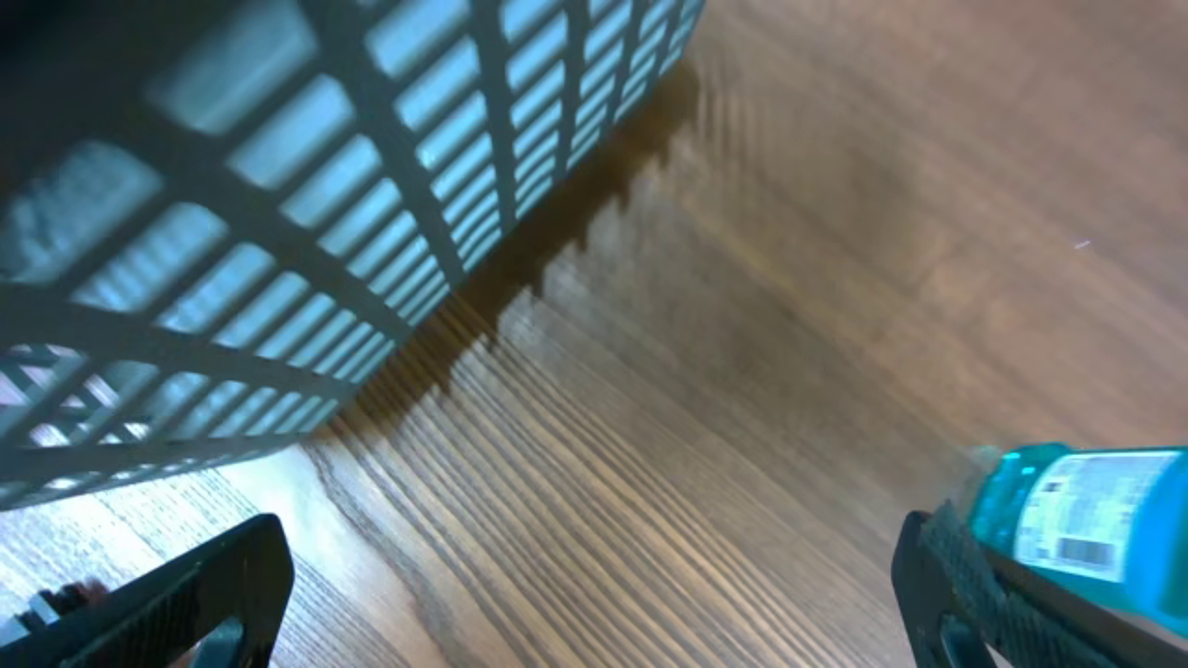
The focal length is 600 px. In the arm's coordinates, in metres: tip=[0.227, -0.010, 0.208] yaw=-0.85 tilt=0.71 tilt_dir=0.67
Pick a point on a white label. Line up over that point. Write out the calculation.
White label: pixel (1090, 490)
Where the gripper would land: (573, 507)
Offset right in the image ≈ 0.216 m
Offset up in the image ≈ 0.008 m
Image right, in the arm's axes = (cos(yaw), sin(yaw)) = (cos(-0.85), sin(-0.85)) = (0.660, -0.751)
Image up, in the arm's axes = (-sin(yaw), cos(yaw)) = (0.751, 0.660)
Move = offset right · image right + offset up · image up = 0.216 · (0.660, -0.751) + 0.008 · (0.751, 0.660) = (0.149, -0.157) m
Target = tip + move = (0.227, -0.010) + (0.149, -0.157) = (0.376, -0.167) m
Length of the move = √(0.149² + (-0.157)²) = 0.216 m
Lined up to begin with (within 0.02 m)? 0.216 ≥ 0.02, so no
